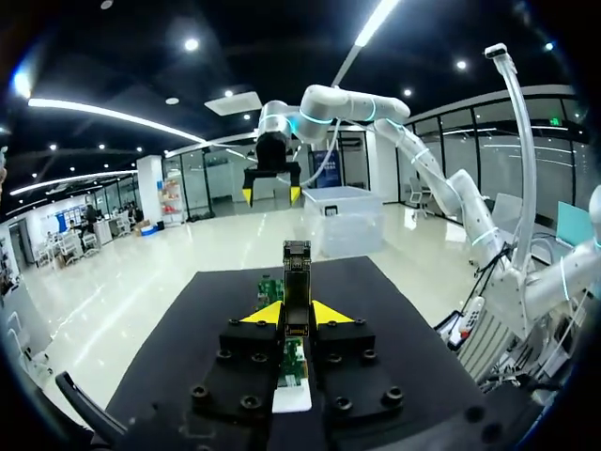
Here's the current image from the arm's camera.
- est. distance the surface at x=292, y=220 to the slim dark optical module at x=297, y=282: 4.61 m
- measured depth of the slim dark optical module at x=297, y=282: 0.12 m
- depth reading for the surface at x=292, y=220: 4.71 m
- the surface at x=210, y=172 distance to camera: 5.39 m
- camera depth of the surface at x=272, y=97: 3.22 m
